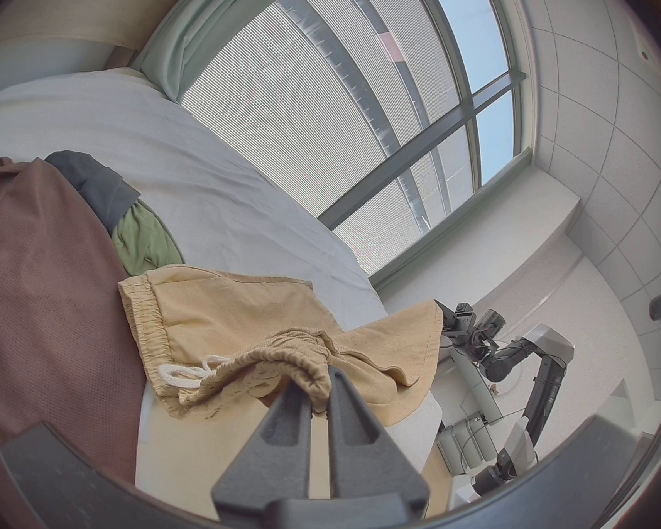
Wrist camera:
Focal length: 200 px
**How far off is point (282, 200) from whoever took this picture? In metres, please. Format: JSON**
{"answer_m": 0.986}

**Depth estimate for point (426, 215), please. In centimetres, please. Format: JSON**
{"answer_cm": 200.6}

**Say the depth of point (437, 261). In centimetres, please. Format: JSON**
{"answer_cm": 209.4}

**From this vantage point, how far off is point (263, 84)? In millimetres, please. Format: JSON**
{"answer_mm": 778}

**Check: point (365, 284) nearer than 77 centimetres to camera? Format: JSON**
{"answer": false}

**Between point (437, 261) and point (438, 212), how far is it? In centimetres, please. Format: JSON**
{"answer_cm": 54.1}

